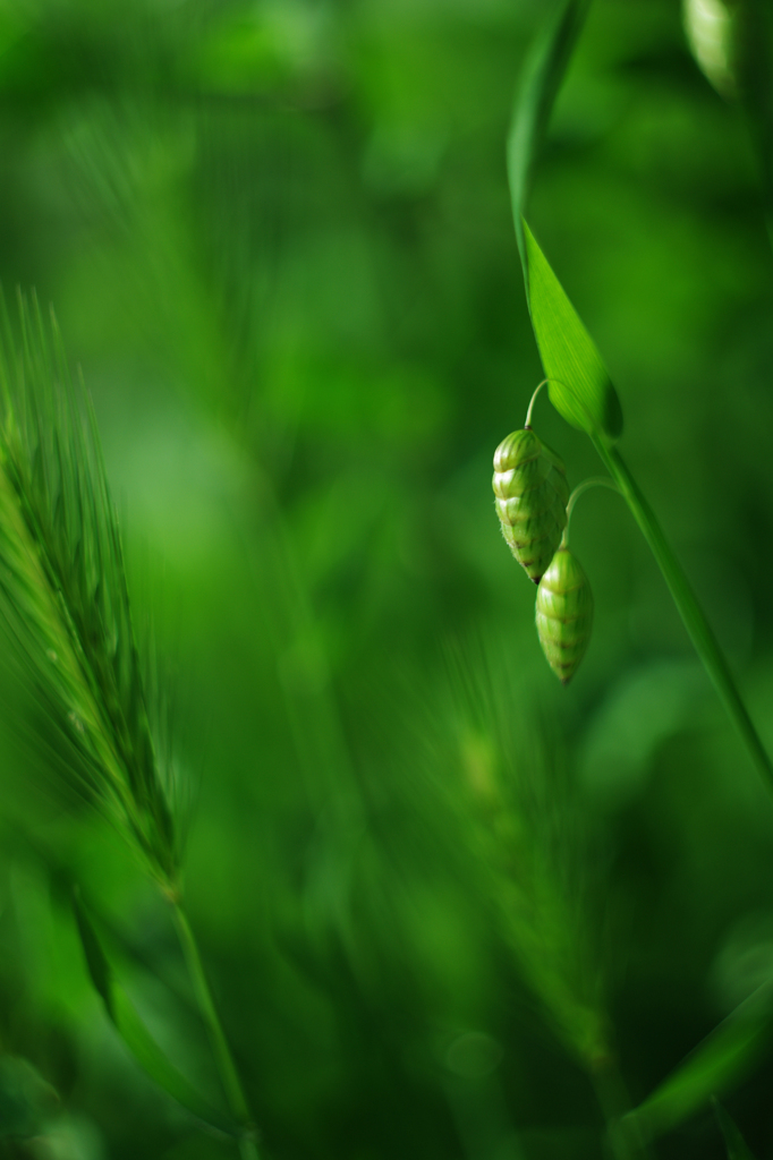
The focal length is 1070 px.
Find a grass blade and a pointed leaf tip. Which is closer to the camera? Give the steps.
Grass blade: pixel (138, 1029), depth ≈ 12.7 cm
Pointed leaf tip: pixel (570, 352), depth ≈ 10.2 cm
Compare the depths: 10.2 < 12.7
Answer: pointed leaf tip
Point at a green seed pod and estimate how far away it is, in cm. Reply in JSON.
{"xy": [531, 499], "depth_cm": 10.2}
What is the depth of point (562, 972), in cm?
14.6
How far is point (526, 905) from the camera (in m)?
0.15
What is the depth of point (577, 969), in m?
0.15
